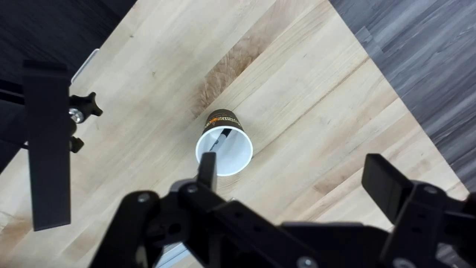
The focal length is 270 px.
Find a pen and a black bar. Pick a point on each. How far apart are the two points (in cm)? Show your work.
Pen: pixel (220, 140), depth ~ 45.7 cm
Black bar: pixel (48, 149), depth ~ 25.9 cm
Offset across the image ~ 15.0 cm
Depth offset = 45.7 - 25.9 = 19.8 cm
Distance = sqrt(offset across the image**2 + depth offset**2) = sqrt(15.0**2 + 19.8**2) = 24.8 cm
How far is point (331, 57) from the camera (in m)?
0.483
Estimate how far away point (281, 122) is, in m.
0.532
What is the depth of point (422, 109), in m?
1.608
